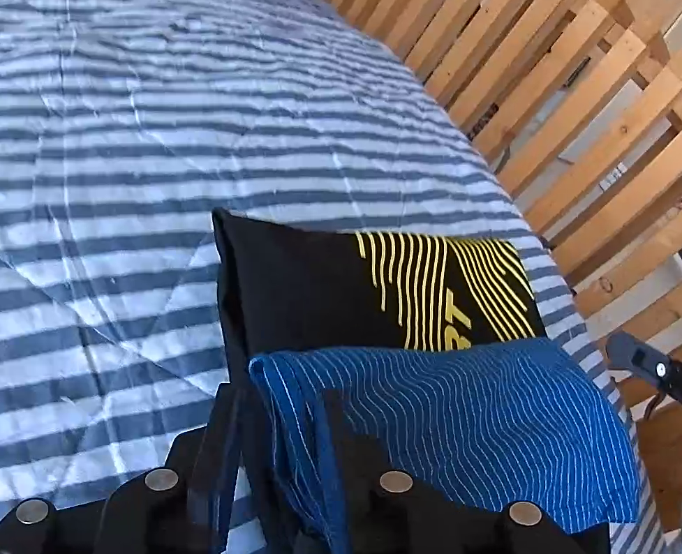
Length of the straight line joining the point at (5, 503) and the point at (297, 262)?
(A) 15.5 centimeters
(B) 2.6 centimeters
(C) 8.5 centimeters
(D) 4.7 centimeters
(A) 15.5 centimeters
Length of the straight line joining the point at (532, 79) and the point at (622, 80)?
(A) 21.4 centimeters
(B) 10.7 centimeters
(B) 10.7 centimeters
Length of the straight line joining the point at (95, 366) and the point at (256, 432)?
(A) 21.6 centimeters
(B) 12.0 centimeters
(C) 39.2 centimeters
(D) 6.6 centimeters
(D) 6.6 centimeters
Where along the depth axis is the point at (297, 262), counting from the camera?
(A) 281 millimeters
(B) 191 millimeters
(B) 191 millimeters
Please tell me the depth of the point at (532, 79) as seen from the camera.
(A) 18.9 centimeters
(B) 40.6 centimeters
(B) 40.6 centimeters
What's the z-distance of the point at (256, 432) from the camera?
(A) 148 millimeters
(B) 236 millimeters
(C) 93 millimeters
(A) 148 millimeters
